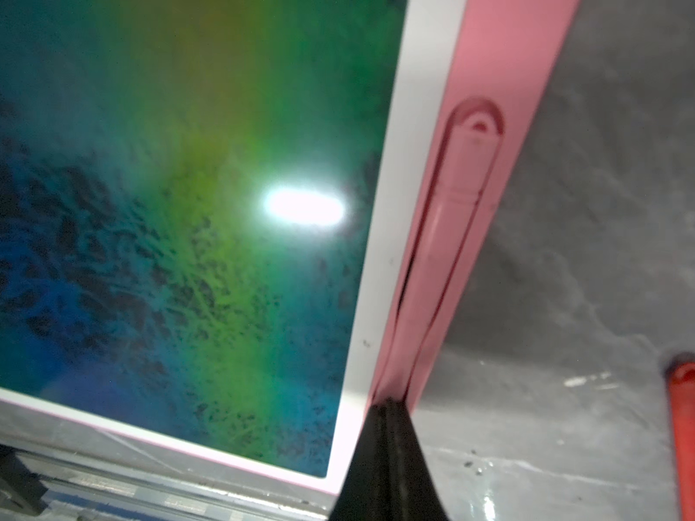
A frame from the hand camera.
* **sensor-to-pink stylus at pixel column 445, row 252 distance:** 64 millimeters
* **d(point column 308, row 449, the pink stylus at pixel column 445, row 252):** 103 millimeters
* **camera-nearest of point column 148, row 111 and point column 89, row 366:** point column 148, row 111
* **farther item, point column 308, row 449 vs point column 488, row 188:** point column 308, row 449
